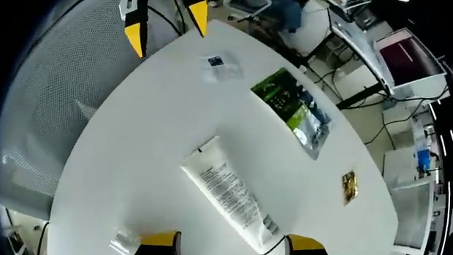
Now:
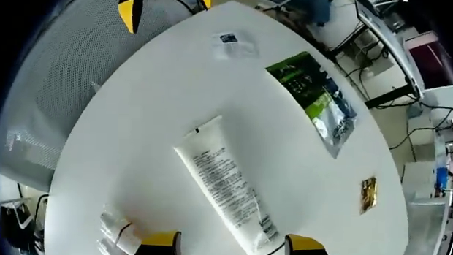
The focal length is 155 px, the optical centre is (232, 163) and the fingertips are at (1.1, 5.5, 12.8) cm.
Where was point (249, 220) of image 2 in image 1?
[254, 221]
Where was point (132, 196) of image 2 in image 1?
[143, 215]
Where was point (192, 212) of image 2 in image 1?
[202, 220]
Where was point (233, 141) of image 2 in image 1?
[231, 157]
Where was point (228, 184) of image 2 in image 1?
[232, 193]
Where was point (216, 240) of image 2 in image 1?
[227, 242]
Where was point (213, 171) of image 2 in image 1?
[219, 184]
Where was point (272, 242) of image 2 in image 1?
[275, 236]
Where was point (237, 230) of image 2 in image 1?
[244, 231]
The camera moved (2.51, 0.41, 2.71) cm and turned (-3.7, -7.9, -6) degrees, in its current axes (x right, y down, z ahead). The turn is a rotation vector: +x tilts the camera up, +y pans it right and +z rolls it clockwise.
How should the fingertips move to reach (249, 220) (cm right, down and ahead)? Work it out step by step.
Match in image 1: (254, 221)
Lens distortion: small
Corrected for the turn = (254, 221) rotated by (3.7, 7.9, 6) degrees = (270, 214)
Parallax in x = 270 - 249 = 21 px
Pixels from centre = 270 - 232 = 38 px
Depth = (focal length × move right - pixels from centre × move ahead) / parallax = (155 × 2.51 - 38 × 2.71) / 21 = (389.05 - 102.98) / 21 = 286.07 / 21 = 13.6 cm
Right of the camera ≈ 1.6 cm
Down from the camera ≈ 5.2 cm
Offset = (right, down, depth) - fingertips = (1.6, 5.2, 13.6) - (1.1, 5.5, 12.8) = (0.5, -0.3, 0.8) cm
Between the fingers? maybe
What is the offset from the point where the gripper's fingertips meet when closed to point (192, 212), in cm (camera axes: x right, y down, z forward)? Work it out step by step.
Match in image 1: (202, 220)
Lens distortion: small
Corrected for the turn = (202, 220) rotated by (3.7, 7.9, 6) degrees = (219, 206)
Parallax in x = 219 - 192 = 27 px
Pixels from centre = 219 - 232 = -13 px
Depth = (focal length × move right - pixels from centre × move ahead) / parallax = (155 × 2.51 - (-13) × 2.71) / 27 = (389.05 - (-35.23)) / 27 = 424.28 / 27 = 15.7 cm
Right of the camera ≈ -4.3 cm
Down from the camera ≈ 5.2 cm
Offset = (right, down, depth) - fingertips = (-4.3, 5.2, 15.7) - (1.1, 5.5, 12.8) = (-5.4, -0.3, 2.9) cm
Between the fingers? no
